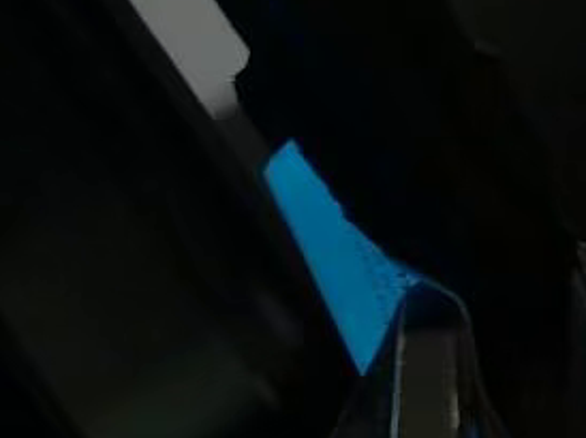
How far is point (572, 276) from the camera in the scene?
0.092 metres

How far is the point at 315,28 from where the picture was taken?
86 mm

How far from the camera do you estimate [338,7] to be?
85 millimetres

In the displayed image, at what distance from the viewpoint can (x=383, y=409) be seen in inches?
3.15

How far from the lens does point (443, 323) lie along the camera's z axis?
0.089 meters

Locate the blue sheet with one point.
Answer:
[319,233]

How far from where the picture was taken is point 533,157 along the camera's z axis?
9.3cm
